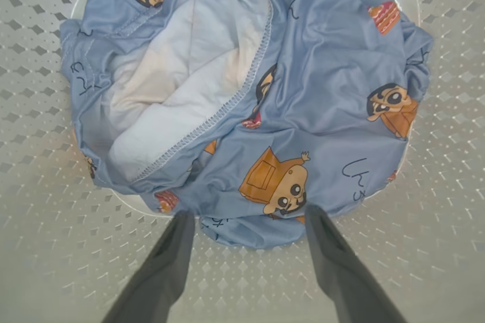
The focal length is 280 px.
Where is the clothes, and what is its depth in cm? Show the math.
Location: (314, 104)
Edges: (71, 104), (418, 104)
Span in the image = 418 - 71 = 347 px
True span ≈ 21.9 cm
Distance = focal length · true span / span in the image = 280 · 21.9 / 347 = 17.7 cm
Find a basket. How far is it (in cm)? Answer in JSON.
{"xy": [480, 150], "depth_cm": 15.5}
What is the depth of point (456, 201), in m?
0.164
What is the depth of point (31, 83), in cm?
16.2
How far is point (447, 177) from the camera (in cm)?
17.4
